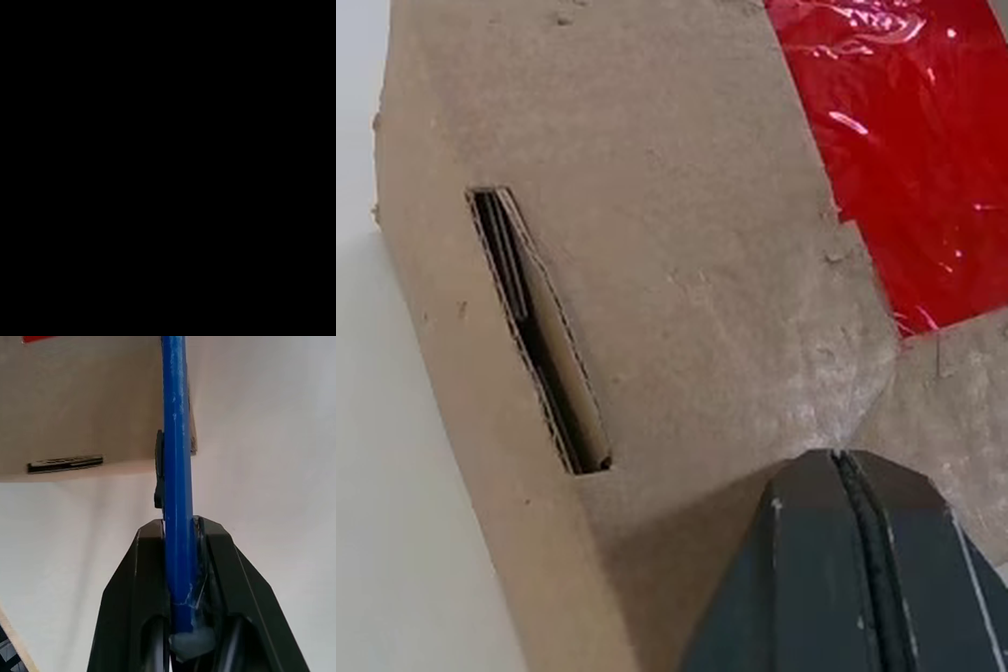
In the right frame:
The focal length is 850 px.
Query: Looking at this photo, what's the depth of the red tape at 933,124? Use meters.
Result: About 0.125 m
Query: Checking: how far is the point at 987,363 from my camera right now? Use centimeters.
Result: About 11.3 cm
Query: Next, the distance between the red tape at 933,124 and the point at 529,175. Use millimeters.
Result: About 61 mm
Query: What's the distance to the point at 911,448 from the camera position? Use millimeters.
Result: About 104 mm
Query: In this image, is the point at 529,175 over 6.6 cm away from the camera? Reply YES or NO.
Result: YES
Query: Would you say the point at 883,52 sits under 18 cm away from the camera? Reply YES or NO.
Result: YES
